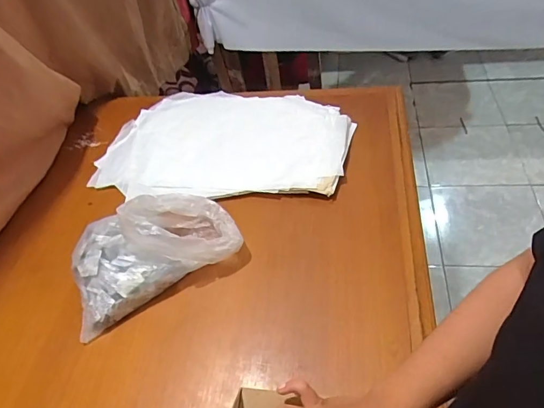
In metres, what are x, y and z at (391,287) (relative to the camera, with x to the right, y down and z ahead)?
(0.181, 0.125, 0.629)

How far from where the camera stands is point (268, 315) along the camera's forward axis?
0.63 metres

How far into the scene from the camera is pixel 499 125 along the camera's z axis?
79.53 inches

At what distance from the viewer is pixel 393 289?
2.051 ft

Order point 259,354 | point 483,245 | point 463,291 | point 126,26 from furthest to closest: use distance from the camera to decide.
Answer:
point 483,245 > point 463,291 > point 126,26 > point 259,354

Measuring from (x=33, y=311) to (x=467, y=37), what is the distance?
4.105 ft

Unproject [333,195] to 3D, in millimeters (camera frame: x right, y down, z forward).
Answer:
(112, -15, 756)

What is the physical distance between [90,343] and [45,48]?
65.2 centimetres

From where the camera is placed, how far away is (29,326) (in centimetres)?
68.9

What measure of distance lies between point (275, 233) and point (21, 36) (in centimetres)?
66.0

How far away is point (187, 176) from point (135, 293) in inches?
10.28

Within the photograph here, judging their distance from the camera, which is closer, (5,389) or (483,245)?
(5,389)

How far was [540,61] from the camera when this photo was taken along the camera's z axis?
2363 mm

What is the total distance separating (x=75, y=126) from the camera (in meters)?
1.03

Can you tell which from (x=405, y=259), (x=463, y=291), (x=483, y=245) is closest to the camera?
(x=405, y=259)

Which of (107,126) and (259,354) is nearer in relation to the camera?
(259,354)

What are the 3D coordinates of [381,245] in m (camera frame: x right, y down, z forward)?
(0.179, 0.067, 0.681)

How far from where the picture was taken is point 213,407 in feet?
1.81

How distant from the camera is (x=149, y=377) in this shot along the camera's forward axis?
600 millimetres

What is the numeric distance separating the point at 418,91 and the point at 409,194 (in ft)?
5.69

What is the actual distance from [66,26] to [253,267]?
2.329 ft

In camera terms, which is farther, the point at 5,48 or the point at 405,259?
the point at 5,48

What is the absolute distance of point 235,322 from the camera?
0.63m
